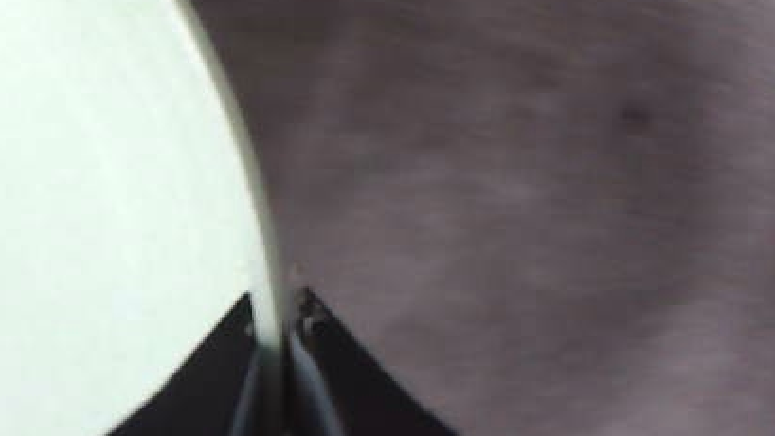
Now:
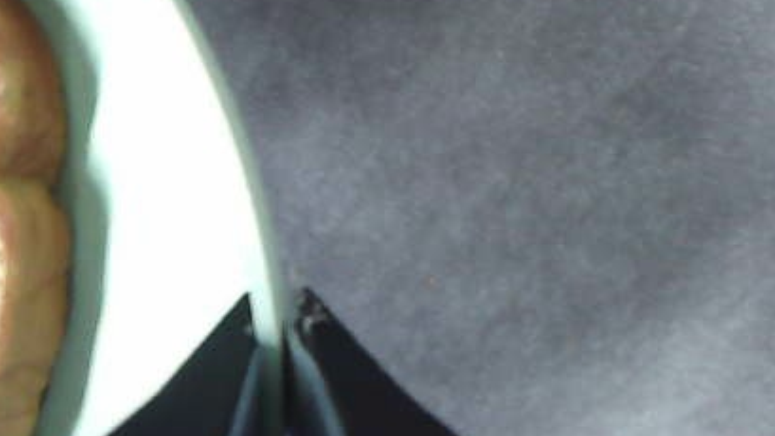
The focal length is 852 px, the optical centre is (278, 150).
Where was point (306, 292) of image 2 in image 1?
on the gripper
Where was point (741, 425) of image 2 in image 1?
out of view
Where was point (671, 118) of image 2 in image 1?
[439, 349]
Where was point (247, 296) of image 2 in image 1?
on the gripper
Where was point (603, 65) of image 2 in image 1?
[378, 292]
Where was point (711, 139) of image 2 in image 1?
[475, 371]
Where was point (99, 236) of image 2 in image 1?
out of view
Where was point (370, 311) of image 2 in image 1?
out of view
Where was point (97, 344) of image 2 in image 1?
out of view
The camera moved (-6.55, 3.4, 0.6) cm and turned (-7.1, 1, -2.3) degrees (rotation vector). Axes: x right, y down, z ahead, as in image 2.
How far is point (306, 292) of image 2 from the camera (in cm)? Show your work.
In image 1: it moves with the camera, so can't triangulate
Depth: about 13.1 cm
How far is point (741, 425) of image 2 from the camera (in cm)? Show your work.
In image 1: out of view, so can't triangulate
Depth: about 21.1 cm
